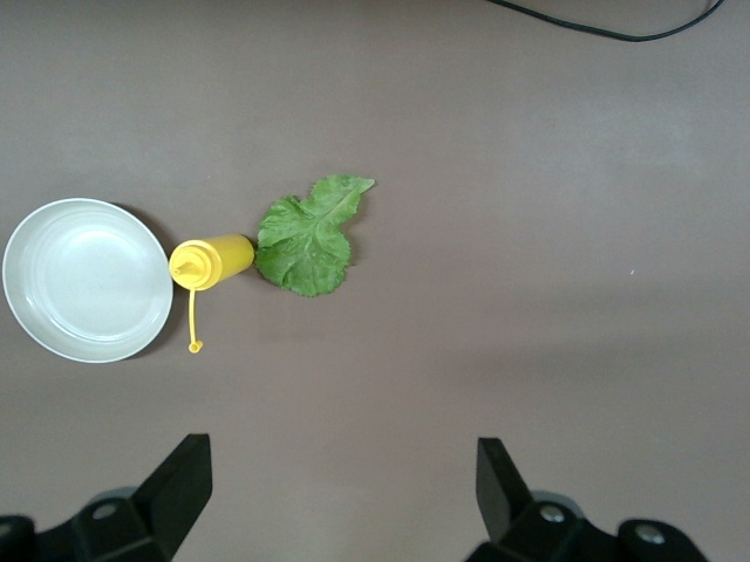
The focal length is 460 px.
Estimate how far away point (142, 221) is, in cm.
54.5
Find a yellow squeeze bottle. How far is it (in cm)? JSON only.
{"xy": [213, 261], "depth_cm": 41.5}
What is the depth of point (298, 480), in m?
0.604
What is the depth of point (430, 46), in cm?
51.8
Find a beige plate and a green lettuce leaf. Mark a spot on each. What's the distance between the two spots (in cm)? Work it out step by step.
Beige plate: at (86, 280), depth ~ 55.0 cm
Green lettuce leaf: at (307, 238), depth ~ 53.4 cm
Difference in the image plane ~ 27.9 cm
Depth difference = 55.0 - 53.4 = 1.6 cm
Total distance = sqrt(difference in the image plane**2 + depth difference**2) = sqrt(27.9**2 + 1.6**2) = 27.9 cm
